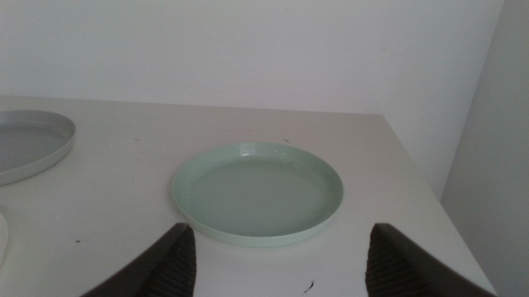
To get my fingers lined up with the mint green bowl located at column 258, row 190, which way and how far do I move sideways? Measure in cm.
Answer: Left: 1.5 cm
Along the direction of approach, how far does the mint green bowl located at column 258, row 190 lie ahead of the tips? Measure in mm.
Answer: About 284 mm
